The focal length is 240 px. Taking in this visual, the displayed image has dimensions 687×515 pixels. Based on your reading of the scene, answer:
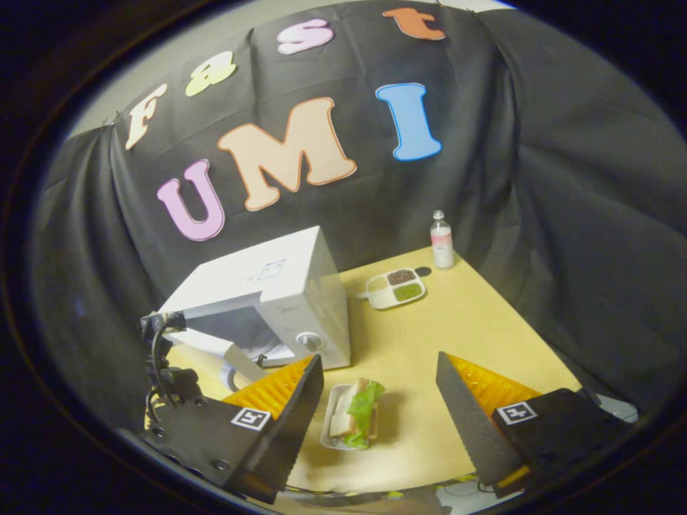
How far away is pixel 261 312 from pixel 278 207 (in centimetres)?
43.8

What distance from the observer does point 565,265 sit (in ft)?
1.60

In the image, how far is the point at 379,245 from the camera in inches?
29.83

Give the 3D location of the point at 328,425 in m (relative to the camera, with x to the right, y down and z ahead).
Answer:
(-0.038, 0.315, 0.281)

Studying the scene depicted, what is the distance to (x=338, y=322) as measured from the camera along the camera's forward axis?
1.452ft

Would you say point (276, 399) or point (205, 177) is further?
point (205, 177)

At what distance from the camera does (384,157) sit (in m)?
0.61

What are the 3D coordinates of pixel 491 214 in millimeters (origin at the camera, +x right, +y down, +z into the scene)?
(538, -185, 697)

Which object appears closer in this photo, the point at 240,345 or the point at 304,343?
the point at 304,343

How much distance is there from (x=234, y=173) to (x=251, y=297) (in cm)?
49.1

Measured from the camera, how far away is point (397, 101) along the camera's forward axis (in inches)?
20.31

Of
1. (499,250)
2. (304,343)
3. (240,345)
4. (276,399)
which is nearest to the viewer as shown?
(276,399)

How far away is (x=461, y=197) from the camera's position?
2.175 feet

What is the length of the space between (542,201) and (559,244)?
179 millimetres

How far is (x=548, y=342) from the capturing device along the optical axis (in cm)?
59.8

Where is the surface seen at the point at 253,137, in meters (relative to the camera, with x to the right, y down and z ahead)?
(-0.285, -0.406, 0.562)

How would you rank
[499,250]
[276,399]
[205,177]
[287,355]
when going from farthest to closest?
[499,250], [205,177], [287,355], [276,399]

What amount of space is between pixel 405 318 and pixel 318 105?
0.71 metres

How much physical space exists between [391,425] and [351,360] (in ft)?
0.63

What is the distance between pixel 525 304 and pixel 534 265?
22.8 cm

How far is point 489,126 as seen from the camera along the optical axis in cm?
52.7

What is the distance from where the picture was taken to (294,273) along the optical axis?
37.6 cm
